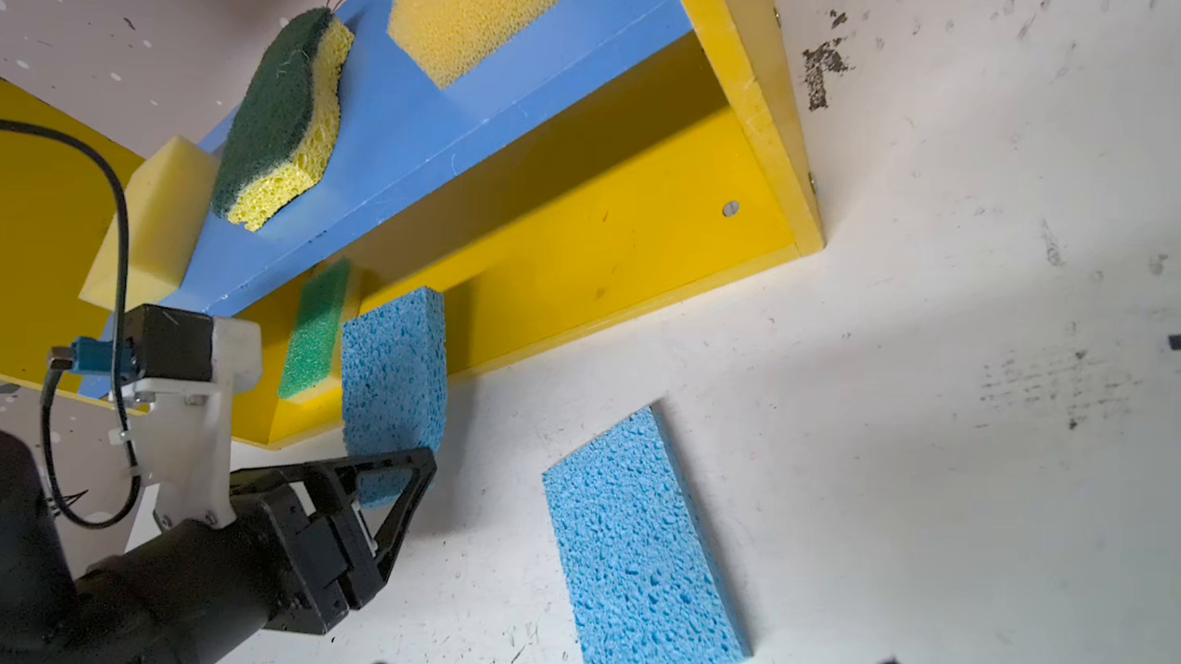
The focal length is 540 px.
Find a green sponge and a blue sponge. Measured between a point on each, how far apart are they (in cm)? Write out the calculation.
Green sponge: at (285, 125), depth ≈ 25.7 cm
Blue sponge: at (661, 635), depth ≈ 23.6 cm
Difference across the image ≈ 28.4 cm
Depth difference = 25.7 - 23.6 = 2.1 cm
Straight-line distance = √(difference across the image² + depth difference²) = √(28.4² + 2.1²) = 28.5 cm
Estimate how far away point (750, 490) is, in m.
0.251
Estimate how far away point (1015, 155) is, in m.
0.237
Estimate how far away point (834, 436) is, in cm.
23.8
